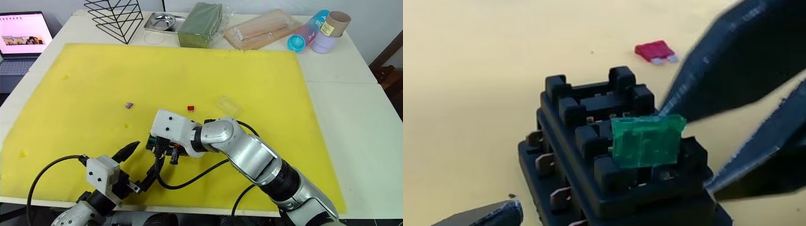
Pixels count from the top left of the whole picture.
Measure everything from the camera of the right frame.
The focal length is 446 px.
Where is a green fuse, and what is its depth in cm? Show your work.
Position in the image: (649, 139)
Endpoints: (612, 143), (680, 140)
Size in pixels = √((680 - 612)² + (143 - 140)²) = 68 px
Real size ≈ 1.8 cm
Distance from the camera = focal length × real size / size in pixels = 446 × 1.8 / 68 = 11.8 cm
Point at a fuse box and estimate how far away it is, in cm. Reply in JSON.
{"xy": [620, 187], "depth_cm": 11.3}
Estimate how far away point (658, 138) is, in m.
0.11
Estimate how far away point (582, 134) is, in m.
0.12
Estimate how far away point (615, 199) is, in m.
0.11
